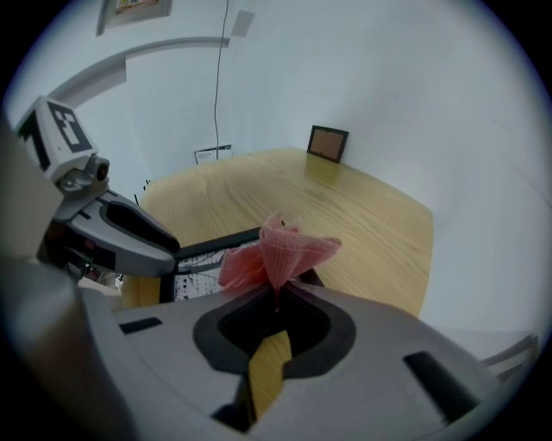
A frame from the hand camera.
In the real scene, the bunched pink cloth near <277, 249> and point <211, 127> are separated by 1042 mm, point to point.
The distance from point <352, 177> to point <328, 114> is 250 mm.
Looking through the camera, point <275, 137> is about 620 mm away.
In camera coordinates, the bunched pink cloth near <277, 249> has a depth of 96 mm.
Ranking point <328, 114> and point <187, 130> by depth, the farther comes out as point <187, 130>.
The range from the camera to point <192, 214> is 199 mm.
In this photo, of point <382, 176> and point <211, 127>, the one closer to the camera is point <382, 176>.
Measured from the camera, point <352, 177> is 327 mm away.
